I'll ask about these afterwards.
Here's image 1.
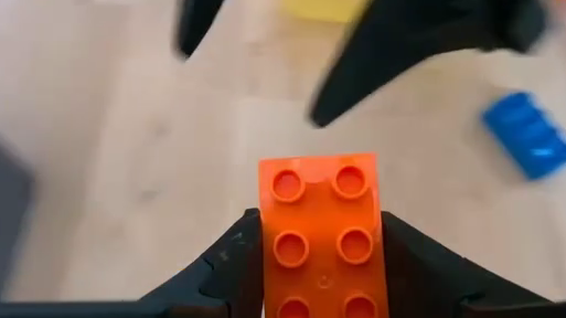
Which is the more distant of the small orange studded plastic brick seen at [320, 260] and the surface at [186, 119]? surface at [186, 119]
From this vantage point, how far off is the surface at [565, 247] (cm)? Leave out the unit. 24.6
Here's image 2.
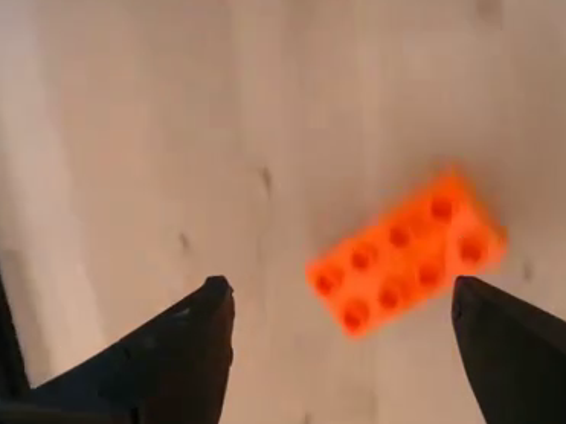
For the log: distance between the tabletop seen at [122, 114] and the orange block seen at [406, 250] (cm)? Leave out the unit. 13.4
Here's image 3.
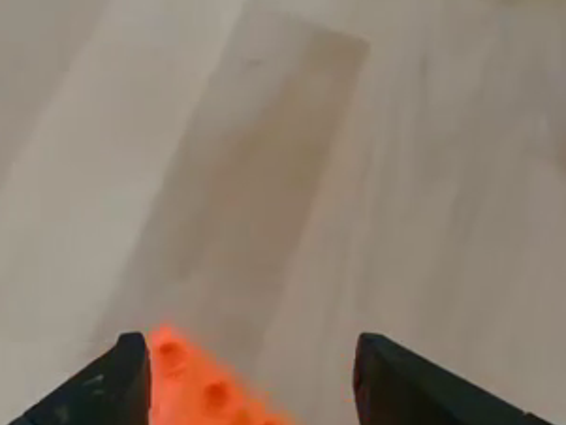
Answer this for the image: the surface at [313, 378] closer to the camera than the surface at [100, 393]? nope
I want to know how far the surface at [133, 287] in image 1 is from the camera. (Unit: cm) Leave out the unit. 21.6
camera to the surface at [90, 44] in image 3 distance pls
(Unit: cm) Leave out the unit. 21.0
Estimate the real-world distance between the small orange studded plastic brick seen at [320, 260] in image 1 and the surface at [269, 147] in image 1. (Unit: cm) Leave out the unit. 17.1
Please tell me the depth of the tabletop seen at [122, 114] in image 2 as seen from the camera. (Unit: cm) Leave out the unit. 21.5
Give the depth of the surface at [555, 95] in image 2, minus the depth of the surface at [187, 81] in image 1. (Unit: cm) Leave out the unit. -12.8
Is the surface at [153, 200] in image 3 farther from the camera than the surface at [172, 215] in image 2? nope
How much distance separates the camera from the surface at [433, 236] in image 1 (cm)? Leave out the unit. 24.2
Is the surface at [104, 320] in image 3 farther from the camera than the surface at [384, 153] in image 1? nope
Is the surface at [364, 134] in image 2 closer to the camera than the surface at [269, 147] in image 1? yep
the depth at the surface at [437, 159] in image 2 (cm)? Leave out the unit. 16.5
